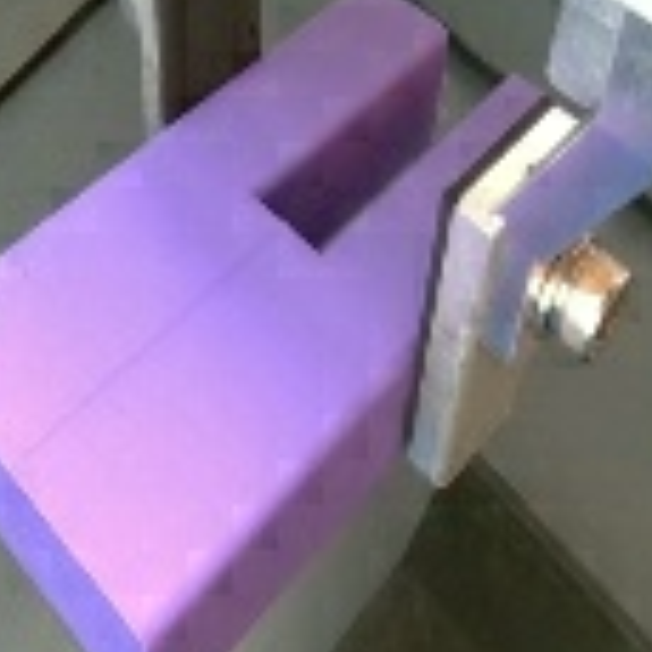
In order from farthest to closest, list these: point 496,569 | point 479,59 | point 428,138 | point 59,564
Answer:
point 479,59 → point 496,569 → point 428,138 → point 59,564

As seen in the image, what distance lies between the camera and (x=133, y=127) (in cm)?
40.4

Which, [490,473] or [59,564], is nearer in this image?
[59,564]

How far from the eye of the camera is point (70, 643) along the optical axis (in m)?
0.31

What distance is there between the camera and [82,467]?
11.5 centimetres

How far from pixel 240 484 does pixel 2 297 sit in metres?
0.04

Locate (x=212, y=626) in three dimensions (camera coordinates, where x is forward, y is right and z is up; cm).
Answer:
(11.4, -1.5, -3.0)

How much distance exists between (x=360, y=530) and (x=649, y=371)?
118 millimetres

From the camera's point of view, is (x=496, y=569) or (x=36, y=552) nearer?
(x=36, y=552)

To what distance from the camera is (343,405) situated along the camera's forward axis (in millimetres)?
126

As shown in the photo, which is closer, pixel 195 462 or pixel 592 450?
pixel 195 462

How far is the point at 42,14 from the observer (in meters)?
0.41

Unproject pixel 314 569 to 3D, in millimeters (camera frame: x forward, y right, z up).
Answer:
(318, -4, -67)

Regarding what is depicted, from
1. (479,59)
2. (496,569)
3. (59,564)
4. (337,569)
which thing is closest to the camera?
(59,564)

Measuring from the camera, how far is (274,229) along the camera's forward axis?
14.4 cm

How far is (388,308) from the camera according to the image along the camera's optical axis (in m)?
0.14

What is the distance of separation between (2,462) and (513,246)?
69 mm

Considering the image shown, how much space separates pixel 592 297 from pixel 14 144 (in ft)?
1.12

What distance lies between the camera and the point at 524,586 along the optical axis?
0.931ft

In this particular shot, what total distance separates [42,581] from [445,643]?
0.20 meters

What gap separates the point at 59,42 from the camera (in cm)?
42.7

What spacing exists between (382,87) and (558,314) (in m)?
0.06

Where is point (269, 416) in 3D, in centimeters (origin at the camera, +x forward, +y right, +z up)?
(12.3, -0.8, -1.0)
